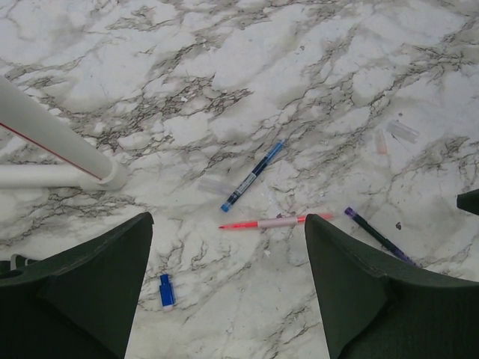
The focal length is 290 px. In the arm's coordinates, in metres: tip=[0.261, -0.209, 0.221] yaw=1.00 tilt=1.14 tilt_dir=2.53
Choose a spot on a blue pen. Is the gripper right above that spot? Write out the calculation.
Blue pen: at (277, 149)
Going straight down, the gripper lands at: (221, 244)
Offset right in the picture ≈ 0.068 m
Offset up in the picture ≈ 0.118 m
Picture right, in the arm's axes = (cos(yaw), sin(yaw)) = (cos(1.00), sin(1.00)) = (0.540, 0.841)
Picture up, in the arm's axes = (-sin(yaw), cos(yaw)) = (-0.841, 0.540)
Move = offset right · picture right + offset up · picture up = 0.068 · (0.540, 0.841) + 0.118 · (-0.841, 0.540) = (-0.063, 0.121) m
New position = tip + move = (0.261, -0.209) + (-0.063, 0.121) = (0.198, -0.088) m
Distance to move = √((-0.063)² + 0.121²) = 0.136 m
Lined up (within 0.02 m)? 0.136 ≥ 0.02, so no
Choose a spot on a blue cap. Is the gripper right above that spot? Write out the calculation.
Blue cap: at (167, 295)
Going straight down, the gripper lands at: (221, 244)
Offset right in the picture ≈ -0.059 m
Offset up in the picture ≈ -0.057 m
Picture right, in the arm's axes = (cos(yaw), sin(yaw)) = (cos(1.00), sin(1.00)) = (0.540, 0.841)
Picture up, in the arm's axes = (-sin(yaw), cos(yaw)) = (-0.841, 0.540)
Move = offset right · picture right + offset up · picture up = -0.059 · (0.540, 0.841) + (-0.057) · (-0.841, 0.540) = (0.016, -0.080) m
New position = tip + move = (0.261, -0.209) + (0.016, -0.080) = (0.277, -0.289) m
Distance to move = √(0.016² + (-0.080)²) = 0.082 m
Lined up (within 0.02 m)? 0.082 ≥ 0.02, so no
